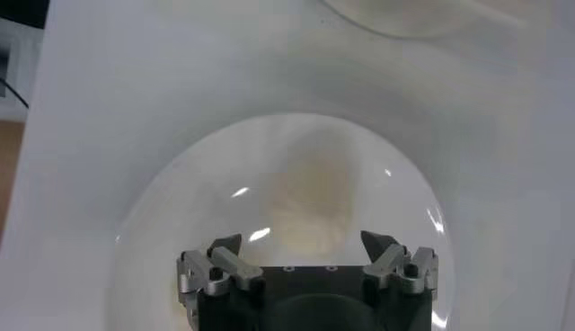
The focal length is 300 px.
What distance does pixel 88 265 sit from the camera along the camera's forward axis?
0.24m

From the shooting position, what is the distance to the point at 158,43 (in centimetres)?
24.6

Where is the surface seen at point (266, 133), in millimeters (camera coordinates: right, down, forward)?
(-19, -31, 245)

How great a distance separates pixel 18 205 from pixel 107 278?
0.09 meters

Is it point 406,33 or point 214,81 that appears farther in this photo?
point 406,33

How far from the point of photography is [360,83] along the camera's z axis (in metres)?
0.28

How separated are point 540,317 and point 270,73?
1.342 ft

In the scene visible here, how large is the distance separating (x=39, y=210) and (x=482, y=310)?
1.442 ft

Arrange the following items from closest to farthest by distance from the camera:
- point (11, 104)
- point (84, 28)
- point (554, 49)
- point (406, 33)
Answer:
1. point (84, 28)
2. point (406, 33)
3. point (554, 49)
4. point (11, 104)

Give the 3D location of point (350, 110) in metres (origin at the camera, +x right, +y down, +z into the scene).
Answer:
(0.058, -0.058, 0.283)

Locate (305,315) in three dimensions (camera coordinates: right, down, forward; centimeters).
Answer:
(0.7, 6.3, 13.0)

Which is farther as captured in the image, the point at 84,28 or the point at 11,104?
the point at 11,104

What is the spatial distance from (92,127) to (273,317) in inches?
8.34

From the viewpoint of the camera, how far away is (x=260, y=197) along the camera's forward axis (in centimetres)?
26.1

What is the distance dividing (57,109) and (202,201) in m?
0.14

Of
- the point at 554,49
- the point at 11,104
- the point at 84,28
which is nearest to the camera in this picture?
the point at 84,28

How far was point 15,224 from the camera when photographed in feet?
0.75

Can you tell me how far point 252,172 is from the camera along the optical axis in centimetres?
25.4

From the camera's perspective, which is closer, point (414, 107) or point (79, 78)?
point (79, 78)

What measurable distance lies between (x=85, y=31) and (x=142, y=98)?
0.07 metres

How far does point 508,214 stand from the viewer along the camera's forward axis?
32.6 centimetres

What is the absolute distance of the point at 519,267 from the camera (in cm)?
33.2

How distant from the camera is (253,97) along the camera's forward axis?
0.865 feet
